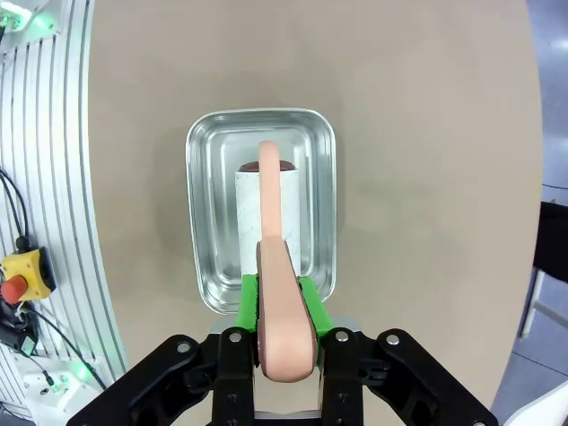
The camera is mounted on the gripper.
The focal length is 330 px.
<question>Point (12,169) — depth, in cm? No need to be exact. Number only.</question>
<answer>41</answer>
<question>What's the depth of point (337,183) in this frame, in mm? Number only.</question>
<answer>338</answer>
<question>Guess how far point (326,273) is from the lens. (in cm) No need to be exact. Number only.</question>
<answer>30</answer>
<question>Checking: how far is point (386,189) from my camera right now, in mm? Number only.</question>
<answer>345</answer>
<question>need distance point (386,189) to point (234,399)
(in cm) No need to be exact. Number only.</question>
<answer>31</answer>
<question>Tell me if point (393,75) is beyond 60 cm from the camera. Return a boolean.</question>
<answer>false</answer>
